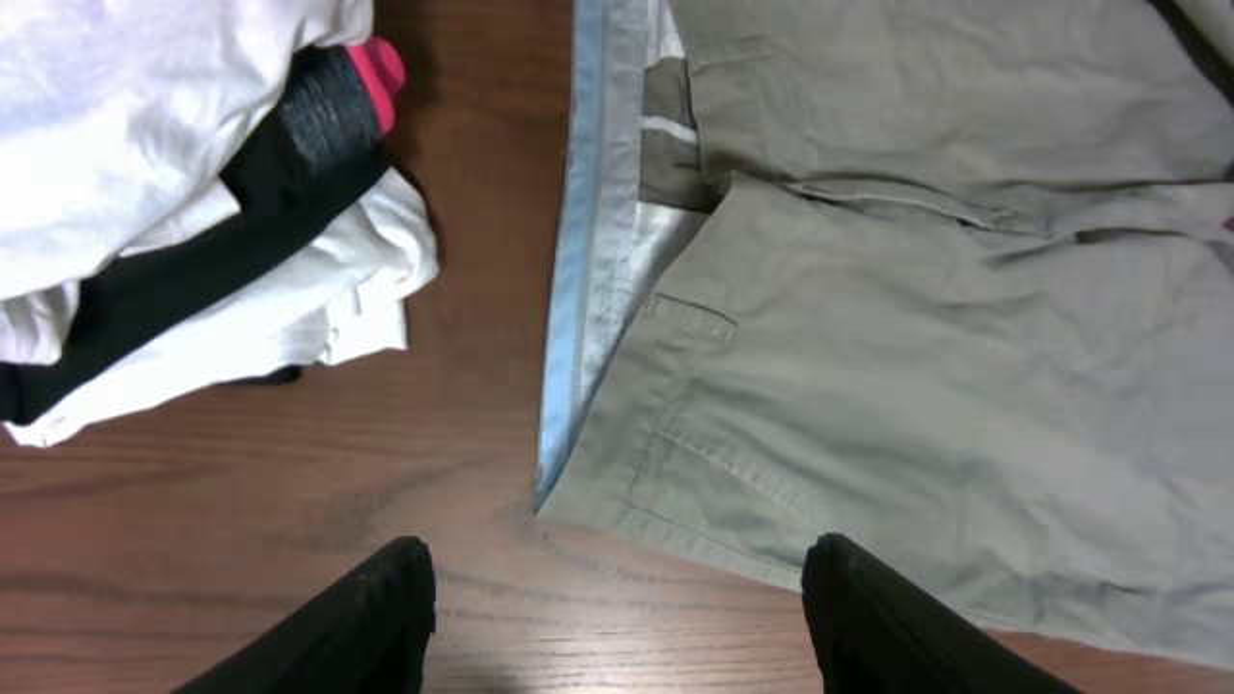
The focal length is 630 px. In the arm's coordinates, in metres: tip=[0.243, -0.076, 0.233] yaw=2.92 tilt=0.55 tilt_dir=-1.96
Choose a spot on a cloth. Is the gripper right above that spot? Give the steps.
Cloth: pixel (319, 311)
Where the gripper would land: (575, 447)
Error right in the image ≈ -0.122 m
Error up in the image ≈ 0.066 m
Image right, in the arm's axes = (cos(yaw), sin(yaw)) = (cos(2.92), sin(2.92)) = (-0.976, 0.220)
Image up, in the arm's axes = (-sin(yaw), cos(yaw)) = (-0.220, -0.976)
Move = error right × image right + error up × image up = -0.122 × (-0.976, 0.220) + 0.066 × (-0.220, -0.976) = (0.105, -0.091) m
New position = tip + move = (0.243, -0.076) + (0.105, -0.091) = (0.348, -0.167) m
Distance to move = √(0.105² + (-0.091)²) = 0.139 m
Lined up (within 0.02 m)? 0.139 ≥ 0.02, so no
